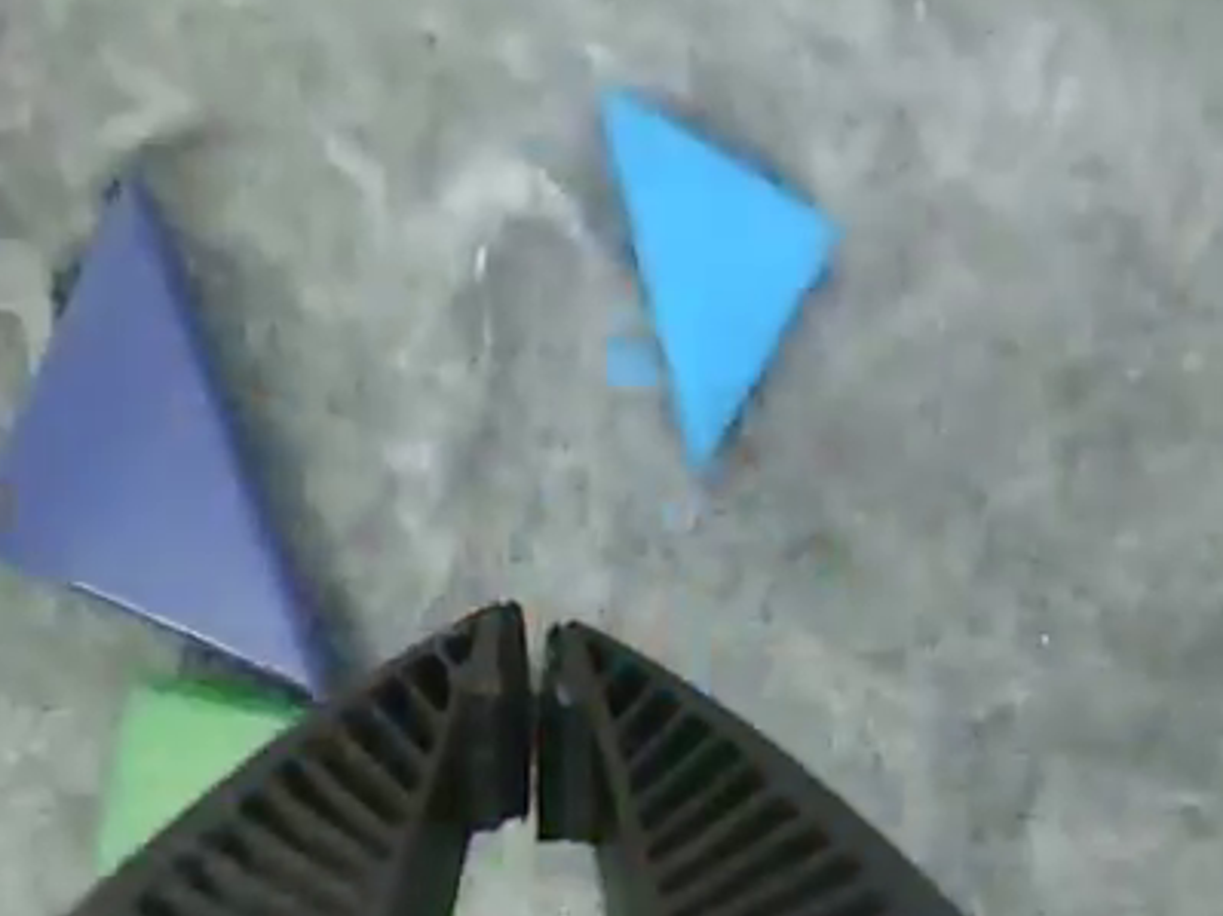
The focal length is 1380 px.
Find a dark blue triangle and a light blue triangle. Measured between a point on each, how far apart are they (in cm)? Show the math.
Dark blue triangle: pixel (121, 494), depth ~ 16.6 cm
Light blue triangle: pixel (734, 252), depth ~ 17.0 cm
Gap across the image ~ 8.0 cm
Depth gap = 17.0 - 16.6 = 0.4 cm
Straight-line distance = sqrt(gap across the image**2 + depth gap**2) = sqrt(8.0**2 + 0.4**2) = 8.0 cm
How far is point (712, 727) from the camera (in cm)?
11.3
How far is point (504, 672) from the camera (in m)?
0.122
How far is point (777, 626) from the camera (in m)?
0.176
